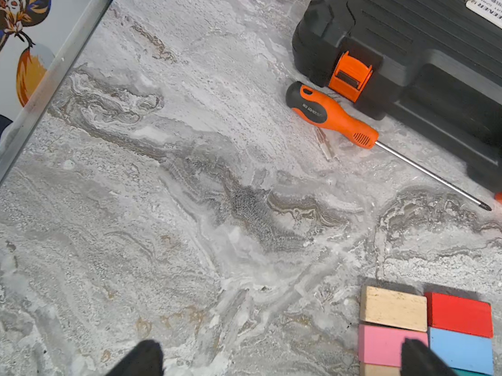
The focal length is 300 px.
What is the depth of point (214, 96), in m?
0.348
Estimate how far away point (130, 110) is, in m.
0.330
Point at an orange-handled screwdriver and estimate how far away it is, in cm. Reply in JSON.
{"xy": [318, 108], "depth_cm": 32.4}
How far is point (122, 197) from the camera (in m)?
0.299
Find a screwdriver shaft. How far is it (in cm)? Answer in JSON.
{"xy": [384, 146], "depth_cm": 33.8}
